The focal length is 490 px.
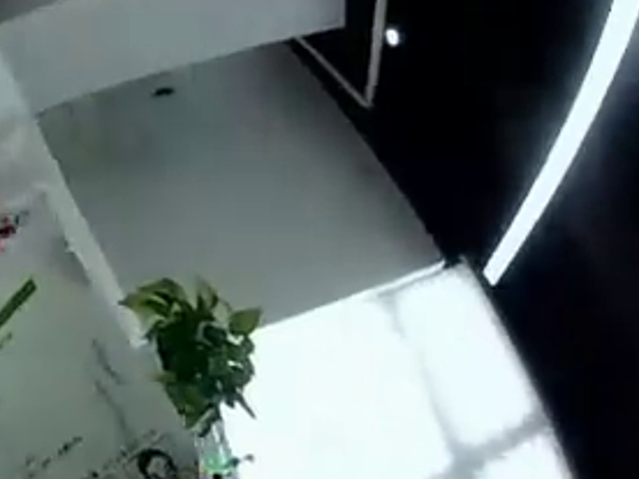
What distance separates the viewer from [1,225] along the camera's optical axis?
259mm

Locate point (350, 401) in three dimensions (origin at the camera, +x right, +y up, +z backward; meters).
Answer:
(0.189, -0.833, -2.470)

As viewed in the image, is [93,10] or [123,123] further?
[123,123]

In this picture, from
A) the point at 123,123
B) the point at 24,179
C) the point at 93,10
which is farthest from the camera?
the point at 123,123

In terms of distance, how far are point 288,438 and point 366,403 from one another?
45.0 cm

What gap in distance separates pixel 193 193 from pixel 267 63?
1444mm

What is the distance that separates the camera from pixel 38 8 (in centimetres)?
207.5

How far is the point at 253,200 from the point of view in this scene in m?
3.031

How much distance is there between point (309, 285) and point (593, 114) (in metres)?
1.773

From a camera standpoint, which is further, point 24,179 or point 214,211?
point 214,211

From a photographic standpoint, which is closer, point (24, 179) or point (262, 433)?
point (24, 179)

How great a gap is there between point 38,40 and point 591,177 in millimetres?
2918

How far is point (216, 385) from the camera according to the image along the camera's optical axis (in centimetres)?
103.8

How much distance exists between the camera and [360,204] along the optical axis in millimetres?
3117

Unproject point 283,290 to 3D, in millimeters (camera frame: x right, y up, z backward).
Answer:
(-199, -284, -2733)

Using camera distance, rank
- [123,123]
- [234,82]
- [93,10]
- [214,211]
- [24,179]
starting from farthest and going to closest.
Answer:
[234,82]
[123,123]
[214,211]
[93,10]
[24,179]

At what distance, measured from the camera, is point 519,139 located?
8.038ft

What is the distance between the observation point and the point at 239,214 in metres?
2.963

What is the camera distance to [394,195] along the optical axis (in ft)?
10.459

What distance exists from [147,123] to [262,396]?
2082 mm

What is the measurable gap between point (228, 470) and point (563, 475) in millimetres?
2151

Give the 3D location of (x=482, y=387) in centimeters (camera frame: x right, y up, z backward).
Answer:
(96.0, -80.1, -258.9)

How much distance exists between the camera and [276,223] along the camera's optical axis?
295.7 centimetres
